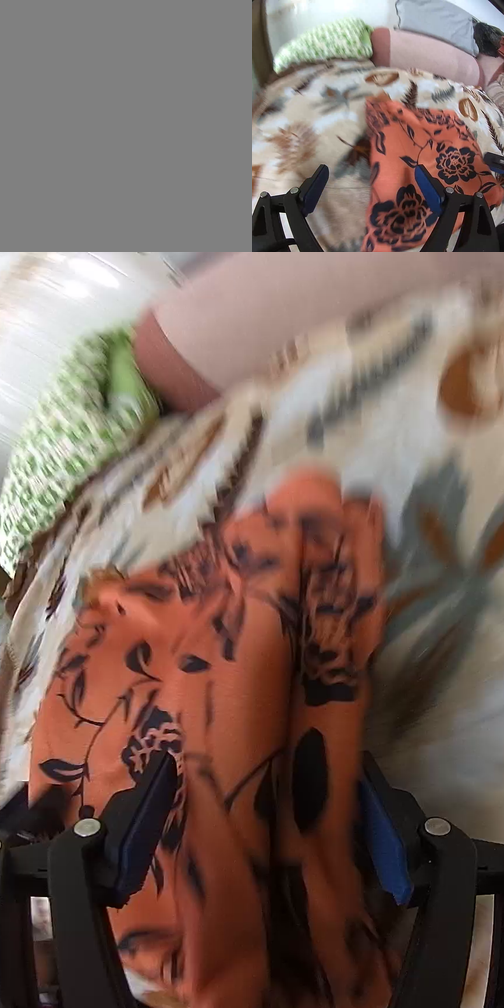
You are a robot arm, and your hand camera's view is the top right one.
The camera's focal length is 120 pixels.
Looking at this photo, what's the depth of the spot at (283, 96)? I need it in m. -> about 0.318 m
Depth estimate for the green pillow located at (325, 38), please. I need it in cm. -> about 38.4 cm
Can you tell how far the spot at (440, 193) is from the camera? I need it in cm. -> about 6.4 cm
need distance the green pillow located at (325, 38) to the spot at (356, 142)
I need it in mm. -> about 490 mm
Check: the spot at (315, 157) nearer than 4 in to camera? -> no
